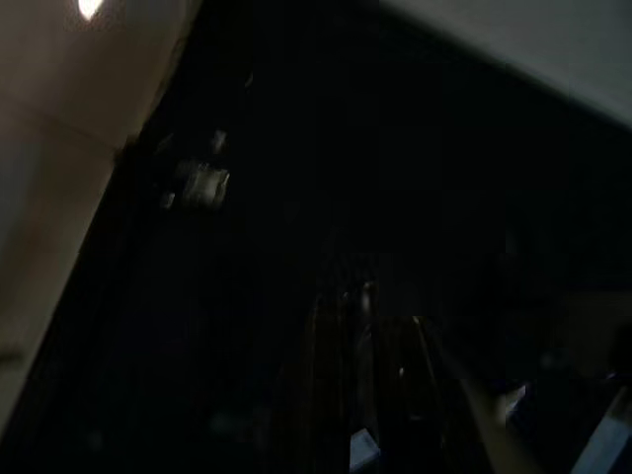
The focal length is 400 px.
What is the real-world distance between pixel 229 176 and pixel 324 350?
1.912ft

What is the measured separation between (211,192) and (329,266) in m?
0.224

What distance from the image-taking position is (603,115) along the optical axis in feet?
2.282

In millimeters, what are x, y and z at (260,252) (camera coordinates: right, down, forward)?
(-97, 28, 654)

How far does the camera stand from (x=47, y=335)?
0.686 meters

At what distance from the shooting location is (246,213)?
645 mm

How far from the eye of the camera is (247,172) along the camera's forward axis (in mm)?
638

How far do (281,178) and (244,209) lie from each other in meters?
0.078

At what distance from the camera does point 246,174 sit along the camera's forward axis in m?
0.638

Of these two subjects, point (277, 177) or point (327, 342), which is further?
point (277, 177)

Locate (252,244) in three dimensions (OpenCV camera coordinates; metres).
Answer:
(-0.110, 0.015, 0.652)

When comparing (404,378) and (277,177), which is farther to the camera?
(277,177)

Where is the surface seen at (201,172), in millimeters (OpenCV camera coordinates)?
(-187, -99, 636)

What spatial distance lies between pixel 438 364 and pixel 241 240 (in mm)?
591

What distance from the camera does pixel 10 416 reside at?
2.327 ft

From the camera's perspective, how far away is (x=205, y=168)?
0.635 m

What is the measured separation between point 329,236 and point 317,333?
57.4 centimetres

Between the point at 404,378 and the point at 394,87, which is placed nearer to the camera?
the point at 404,378

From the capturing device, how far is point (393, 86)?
643mm

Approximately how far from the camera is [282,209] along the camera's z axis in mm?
649

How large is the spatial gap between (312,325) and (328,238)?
0.571 m
